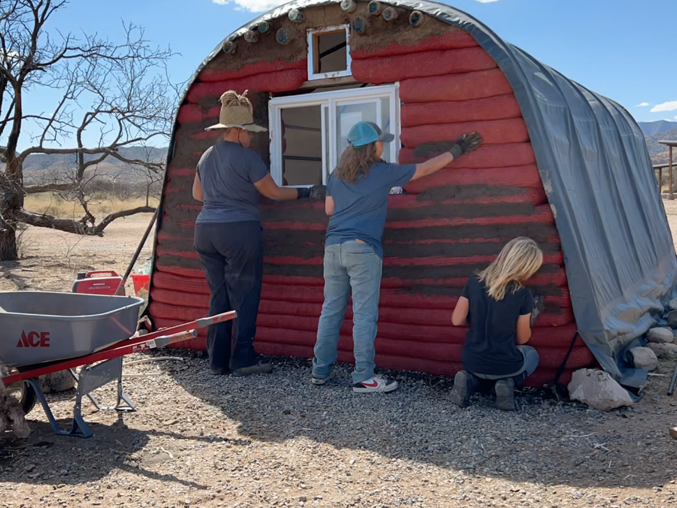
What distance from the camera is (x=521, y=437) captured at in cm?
414

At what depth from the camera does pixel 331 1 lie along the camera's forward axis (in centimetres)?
545

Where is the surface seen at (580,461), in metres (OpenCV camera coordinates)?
(1.33, 1.14, 3.81)

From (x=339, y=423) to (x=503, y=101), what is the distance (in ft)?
8.50

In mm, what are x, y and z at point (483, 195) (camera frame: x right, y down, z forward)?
(1079, -439, 5138)

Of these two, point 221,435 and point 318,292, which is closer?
point 221,435

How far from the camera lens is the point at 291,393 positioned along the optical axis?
502 centimetres

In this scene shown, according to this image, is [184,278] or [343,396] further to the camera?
[184,278]

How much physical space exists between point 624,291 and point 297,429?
3.47 m

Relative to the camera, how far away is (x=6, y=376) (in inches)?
162

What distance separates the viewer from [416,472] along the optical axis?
366 centimetres

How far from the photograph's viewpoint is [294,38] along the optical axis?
5.66 meters

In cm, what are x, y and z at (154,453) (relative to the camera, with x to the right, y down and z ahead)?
(-108, 118, 395)

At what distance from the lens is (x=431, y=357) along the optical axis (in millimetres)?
5432

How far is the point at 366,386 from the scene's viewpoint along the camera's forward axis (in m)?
4.94

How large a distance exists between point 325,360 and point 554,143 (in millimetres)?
2358

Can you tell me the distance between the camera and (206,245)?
17.3 feet

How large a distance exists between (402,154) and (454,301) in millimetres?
1229

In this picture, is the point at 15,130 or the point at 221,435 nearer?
the point at 221,435

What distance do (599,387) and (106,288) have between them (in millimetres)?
4218

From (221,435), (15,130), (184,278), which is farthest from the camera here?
(15,130)

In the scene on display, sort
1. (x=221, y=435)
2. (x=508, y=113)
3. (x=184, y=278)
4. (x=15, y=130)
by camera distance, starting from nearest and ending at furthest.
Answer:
(x=221, y=435), (x=508, y=113), (x=184, y=278), (x=15, y=130)

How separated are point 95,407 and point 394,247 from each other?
257cm
